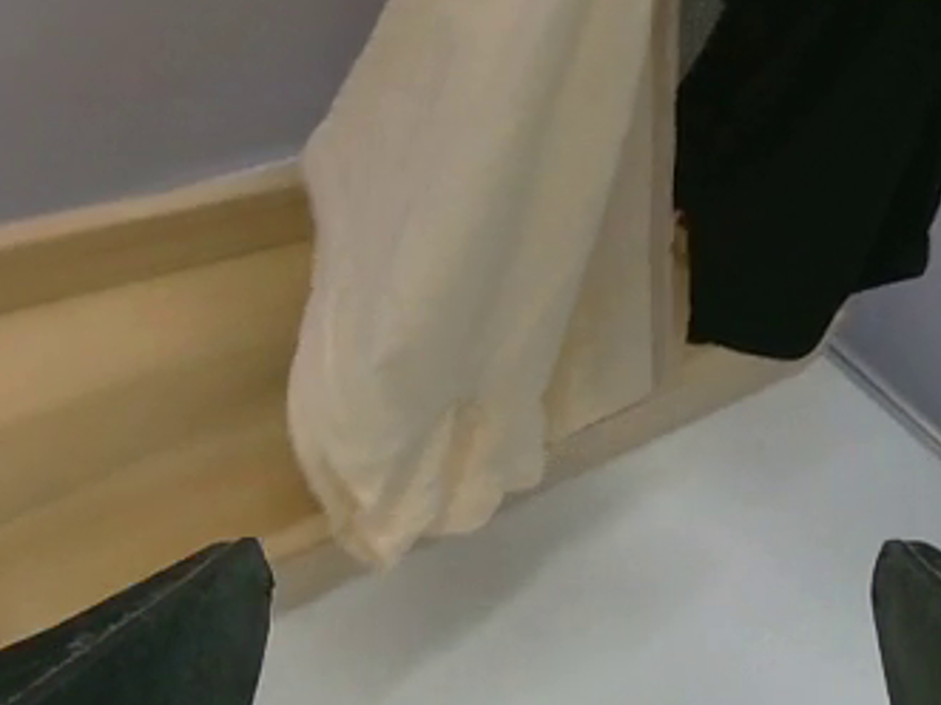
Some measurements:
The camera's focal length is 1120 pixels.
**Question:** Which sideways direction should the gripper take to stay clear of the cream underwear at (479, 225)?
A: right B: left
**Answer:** A

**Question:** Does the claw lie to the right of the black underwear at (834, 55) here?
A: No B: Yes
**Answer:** A

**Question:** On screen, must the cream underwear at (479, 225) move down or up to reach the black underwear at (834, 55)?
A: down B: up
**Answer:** B

